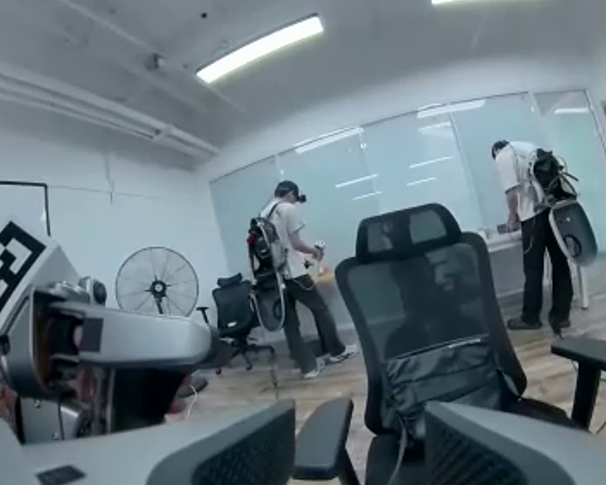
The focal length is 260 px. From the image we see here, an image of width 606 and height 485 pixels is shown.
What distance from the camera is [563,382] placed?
2.702 ft

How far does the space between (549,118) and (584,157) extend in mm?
683

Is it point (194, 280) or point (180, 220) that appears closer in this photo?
point (194, 280)

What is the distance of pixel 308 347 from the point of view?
210.3cm

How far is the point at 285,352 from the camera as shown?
111.45 inches

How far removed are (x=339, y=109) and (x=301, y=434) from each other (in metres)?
3.454

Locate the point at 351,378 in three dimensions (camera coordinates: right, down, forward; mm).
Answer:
(341, 1036, 1783)

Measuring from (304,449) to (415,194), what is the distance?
9.748 ft

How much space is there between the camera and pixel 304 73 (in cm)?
328.8

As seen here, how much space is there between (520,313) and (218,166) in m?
4.164

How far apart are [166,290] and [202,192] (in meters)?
1.771

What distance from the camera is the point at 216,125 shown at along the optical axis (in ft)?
12.386

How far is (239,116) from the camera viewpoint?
3.638m

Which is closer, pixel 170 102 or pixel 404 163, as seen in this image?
pixel 404 163

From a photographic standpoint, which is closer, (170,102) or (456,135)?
(456,135)

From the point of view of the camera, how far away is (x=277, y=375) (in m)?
2.254

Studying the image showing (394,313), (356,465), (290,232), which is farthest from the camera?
(290,232)

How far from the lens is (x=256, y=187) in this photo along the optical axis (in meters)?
3.556

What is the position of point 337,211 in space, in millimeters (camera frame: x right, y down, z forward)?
(414, -385, 3170)

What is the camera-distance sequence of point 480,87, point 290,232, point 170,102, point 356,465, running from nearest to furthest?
point 356,465
point 290,232
point 480,87
point 170,102

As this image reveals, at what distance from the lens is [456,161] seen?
2.679m

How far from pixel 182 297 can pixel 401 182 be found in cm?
272.8

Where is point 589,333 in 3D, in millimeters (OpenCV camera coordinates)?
(1935, 587, 1046)
